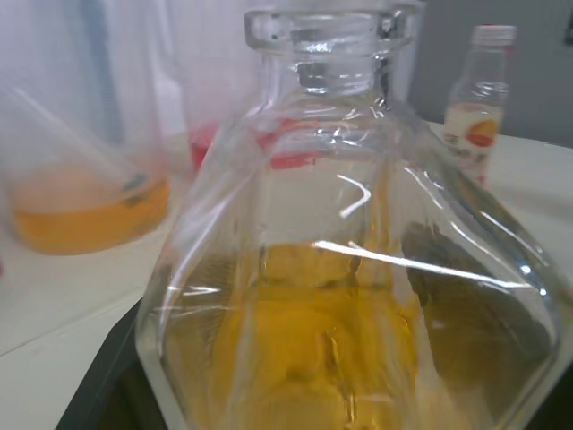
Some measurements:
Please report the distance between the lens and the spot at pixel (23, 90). 28.0 centimeters
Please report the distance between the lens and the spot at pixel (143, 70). 35.5 centimeters
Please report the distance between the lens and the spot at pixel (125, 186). 35.7 centimeters
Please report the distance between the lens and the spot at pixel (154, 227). 40.1 centimeters
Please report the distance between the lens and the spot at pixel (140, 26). 33.8 centimeters
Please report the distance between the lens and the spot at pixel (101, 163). 33.4 centimeters
